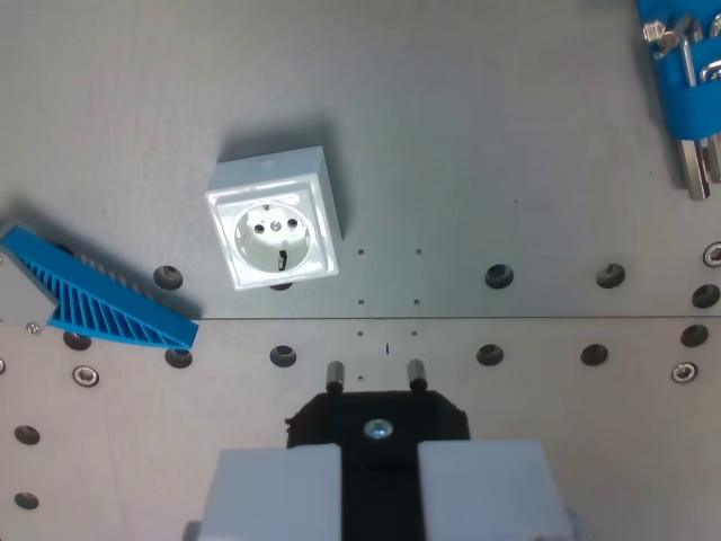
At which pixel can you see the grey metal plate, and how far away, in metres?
(451, 135), 0.392 metres

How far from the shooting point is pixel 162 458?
512mm

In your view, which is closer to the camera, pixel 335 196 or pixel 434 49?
pixel 434 49

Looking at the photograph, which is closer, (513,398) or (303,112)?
(303,112)

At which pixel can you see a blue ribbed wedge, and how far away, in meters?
[97,300], 0.407 meters

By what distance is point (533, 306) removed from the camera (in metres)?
0.447

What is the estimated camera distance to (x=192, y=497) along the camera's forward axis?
532 millimetres

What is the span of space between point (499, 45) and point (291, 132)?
0.124m

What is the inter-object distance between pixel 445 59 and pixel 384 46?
3.4cm

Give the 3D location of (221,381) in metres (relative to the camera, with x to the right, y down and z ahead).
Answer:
(-0.099, 0.073, 0.478)

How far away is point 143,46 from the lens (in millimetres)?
370

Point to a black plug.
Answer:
(377, 418)

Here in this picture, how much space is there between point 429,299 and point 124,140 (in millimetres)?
210

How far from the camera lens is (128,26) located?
1.198ft

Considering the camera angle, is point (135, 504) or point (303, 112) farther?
point (135, 504)

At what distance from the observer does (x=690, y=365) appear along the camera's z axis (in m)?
0.473

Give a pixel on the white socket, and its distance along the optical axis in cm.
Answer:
(273,222), 37.9 cm

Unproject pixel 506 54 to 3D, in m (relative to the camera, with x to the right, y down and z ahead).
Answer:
(0.078, -0.121, 0.371)

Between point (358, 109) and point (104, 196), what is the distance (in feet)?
0.533

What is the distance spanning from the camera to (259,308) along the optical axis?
44.9cm

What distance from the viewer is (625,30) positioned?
0.368 m
